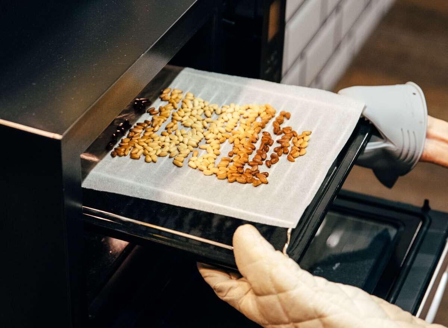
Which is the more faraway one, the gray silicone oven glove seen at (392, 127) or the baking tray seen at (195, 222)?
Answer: The gray silicone oven glove.
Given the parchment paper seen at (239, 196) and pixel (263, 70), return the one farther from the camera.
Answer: Pixel (263, 70).
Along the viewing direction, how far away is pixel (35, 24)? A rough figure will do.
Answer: 104 centimetres.
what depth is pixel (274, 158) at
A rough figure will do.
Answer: 115 centimetres.
